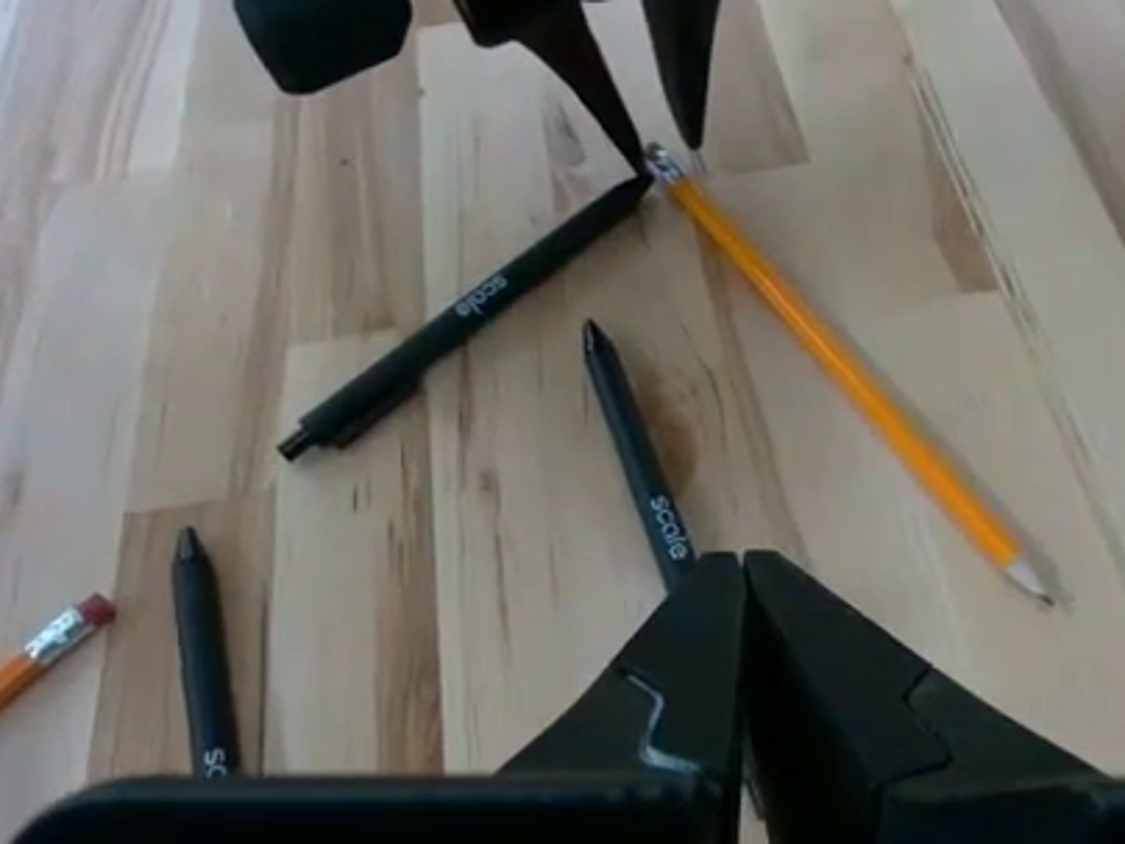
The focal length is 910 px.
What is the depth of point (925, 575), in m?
0.234
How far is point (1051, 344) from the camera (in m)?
0.266
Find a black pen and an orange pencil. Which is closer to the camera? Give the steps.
Black pen: at (385, 383), depth ~ 26.3 cm
Orange pencil: at (998, 547), depth ~ 23.2 cm
Comparison: 23.2 < 26.3
Answer: orange pencil
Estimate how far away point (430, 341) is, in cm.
26.9
